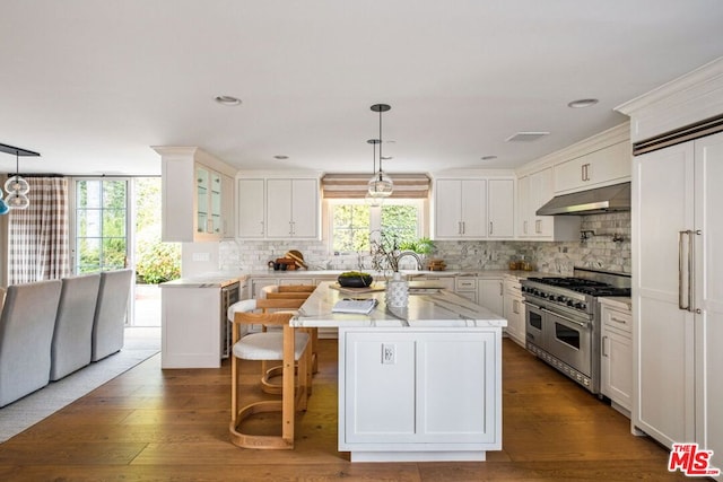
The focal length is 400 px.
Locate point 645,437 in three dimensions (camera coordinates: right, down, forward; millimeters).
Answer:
(1937, 1340, 2758)

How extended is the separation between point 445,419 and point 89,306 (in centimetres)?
377

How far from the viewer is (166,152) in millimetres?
4316

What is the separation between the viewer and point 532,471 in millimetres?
2354

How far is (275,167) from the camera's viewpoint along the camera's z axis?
5.43 metres

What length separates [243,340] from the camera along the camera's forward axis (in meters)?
2.87

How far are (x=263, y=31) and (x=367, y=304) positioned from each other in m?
1.69

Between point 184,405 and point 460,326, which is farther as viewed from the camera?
point 184,405

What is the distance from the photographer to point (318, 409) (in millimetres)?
3205

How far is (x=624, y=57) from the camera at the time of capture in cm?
218

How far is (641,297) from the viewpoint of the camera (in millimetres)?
2711

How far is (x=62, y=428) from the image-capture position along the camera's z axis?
287cm

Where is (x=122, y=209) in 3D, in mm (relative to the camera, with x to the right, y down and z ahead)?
(-3660, -485, 6195)

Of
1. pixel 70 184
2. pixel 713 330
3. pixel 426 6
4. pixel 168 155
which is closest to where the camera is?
pixel 426 6

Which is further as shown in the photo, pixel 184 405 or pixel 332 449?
pixel 184 405

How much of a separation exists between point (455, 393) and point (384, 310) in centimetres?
65

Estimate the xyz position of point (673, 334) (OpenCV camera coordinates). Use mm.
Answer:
(1878, 564, 2432)

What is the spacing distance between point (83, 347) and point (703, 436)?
202 inches

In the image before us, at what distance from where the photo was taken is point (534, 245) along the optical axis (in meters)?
5.79

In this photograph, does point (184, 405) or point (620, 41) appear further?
point (184, 405)

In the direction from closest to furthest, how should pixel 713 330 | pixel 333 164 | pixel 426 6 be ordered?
1. pixel 426 6
2. pixel 713 330
3. pixel 333 164

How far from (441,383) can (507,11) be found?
77.0 inches

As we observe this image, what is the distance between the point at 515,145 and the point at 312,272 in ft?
9.70
